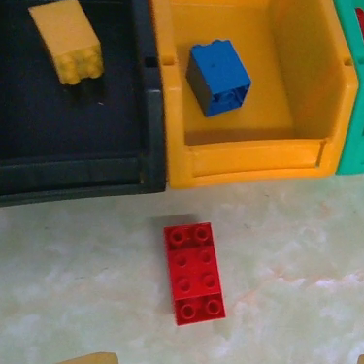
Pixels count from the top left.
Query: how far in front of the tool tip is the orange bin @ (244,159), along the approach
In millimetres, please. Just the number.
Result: 172
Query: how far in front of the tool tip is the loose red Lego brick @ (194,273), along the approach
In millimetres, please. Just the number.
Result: 131
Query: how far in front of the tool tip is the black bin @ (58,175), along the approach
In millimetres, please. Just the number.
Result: 139
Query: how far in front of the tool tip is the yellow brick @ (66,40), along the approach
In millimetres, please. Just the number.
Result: 206
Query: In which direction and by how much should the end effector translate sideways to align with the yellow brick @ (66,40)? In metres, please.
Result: 0.114 left
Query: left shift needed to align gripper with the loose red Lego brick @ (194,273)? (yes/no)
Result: yes
